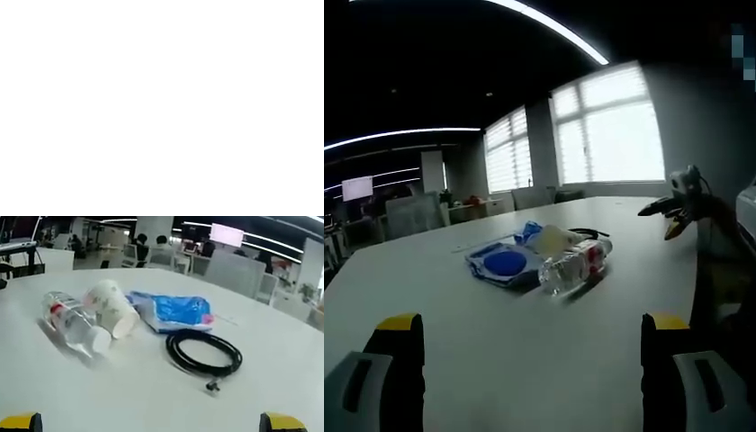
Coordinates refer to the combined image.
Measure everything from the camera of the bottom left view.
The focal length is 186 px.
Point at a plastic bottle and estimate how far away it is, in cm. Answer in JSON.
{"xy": [70, 324], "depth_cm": 25.0}
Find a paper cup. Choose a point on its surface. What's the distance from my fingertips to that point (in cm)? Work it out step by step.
Where the fingertips would meet: pixel (162, 410), depth ≈ 12.8 cm
Paper cup: pixel (113, 308), depth ≈ 27.7 cm
Forward = object depth − fingertip depth = 27.7 − 12.8 = 14.9 cm
Right of the fingertips ≈ -6.2 cm
Down from the fingertips ≈ -9.5 cm
Straight-line distance = √(forward² + right² + down²) = √(14.9² + (-6.2)² + (-9.5)²) = 18.7 cm
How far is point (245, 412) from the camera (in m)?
0.20
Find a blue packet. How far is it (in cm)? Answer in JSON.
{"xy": [176, 310], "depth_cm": 36.2}
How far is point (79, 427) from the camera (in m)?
0.16
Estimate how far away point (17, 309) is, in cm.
36.0
